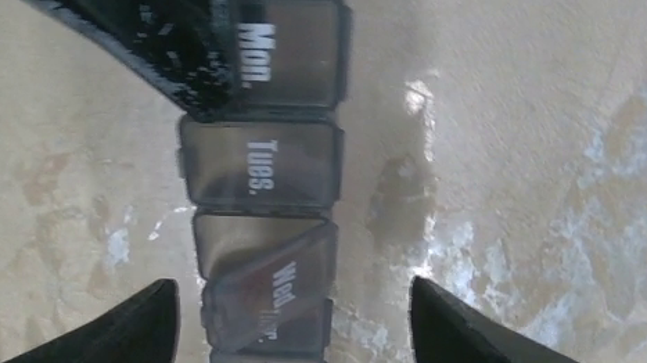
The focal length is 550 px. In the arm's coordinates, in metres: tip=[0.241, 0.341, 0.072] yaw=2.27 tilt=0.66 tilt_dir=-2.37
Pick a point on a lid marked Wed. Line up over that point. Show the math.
Lid marked Wed: pixel (283, 268)
Going straight down, the gripper lands at: (292, 285)
Error right in the picture ≈ -0.003 m
Error up in the picture ≈ 0.005 m
Picture right, in the arm's axes = (cos(yaw), sin(yaw)) = (cos(2.27), sin(2.27)) = (-0.644, 0.765)
Picture up, in the arm's axes = (-sin(yaw), cos(yaw)) = (-0.765, -0.644)
Move = error right × picture right + error up × picture up = -0.003 × (-0.644, 0.765) + 0.005 × (-0.765, -0.644) = (-0.002, -0.006) m
Goal = tip + move = (0.241, 0.341) + (-0.002, -0.006) = (0.239, 0.335) m
Distance to move = √((-0.002)² + (-0.006)²) = 0.006 m
Lined up to begin with (within 0.02 m)? 0.006 < 0.02, so yes
